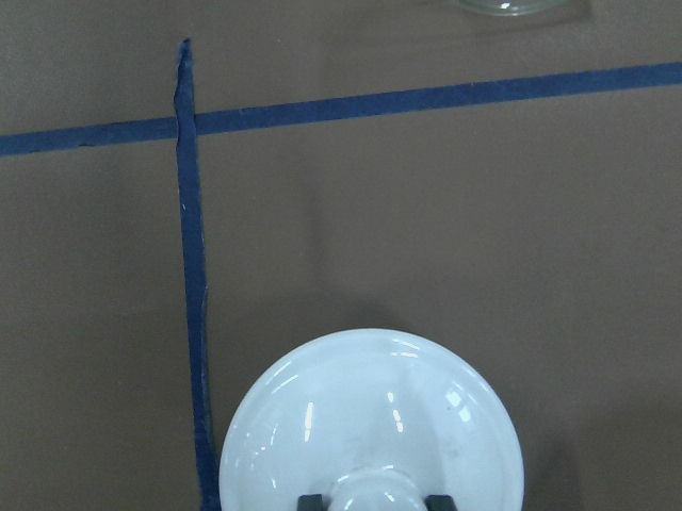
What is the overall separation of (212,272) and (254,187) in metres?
0.041

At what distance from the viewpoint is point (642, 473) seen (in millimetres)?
201

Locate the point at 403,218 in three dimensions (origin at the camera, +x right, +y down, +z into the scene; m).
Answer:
(0.027, -0.017, 0.215)

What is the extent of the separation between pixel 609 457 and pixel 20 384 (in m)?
0.254

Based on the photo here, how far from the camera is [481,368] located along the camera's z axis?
20.8 cm

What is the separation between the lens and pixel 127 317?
0.218 metres

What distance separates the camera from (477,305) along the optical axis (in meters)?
0.210

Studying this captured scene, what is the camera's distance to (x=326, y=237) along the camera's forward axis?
216mm

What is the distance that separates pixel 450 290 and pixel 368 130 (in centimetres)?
7.8

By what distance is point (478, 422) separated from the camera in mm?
188

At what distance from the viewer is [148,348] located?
217 mm

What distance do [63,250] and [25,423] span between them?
3.06 inches

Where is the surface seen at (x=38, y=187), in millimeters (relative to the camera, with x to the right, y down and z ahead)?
(-138, -32, 225)

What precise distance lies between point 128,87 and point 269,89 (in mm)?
65

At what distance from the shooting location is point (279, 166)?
0.720 feet

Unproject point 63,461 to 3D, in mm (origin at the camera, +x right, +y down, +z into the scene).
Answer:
(-121, 89, 215)

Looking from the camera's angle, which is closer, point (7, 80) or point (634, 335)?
point (634, 335)

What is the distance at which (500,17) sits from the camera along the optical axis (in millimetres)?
219

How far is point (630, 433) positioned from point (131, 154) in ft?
0.804

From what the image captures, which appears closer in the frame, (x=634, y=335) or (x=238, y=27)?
(x=634, y=335)
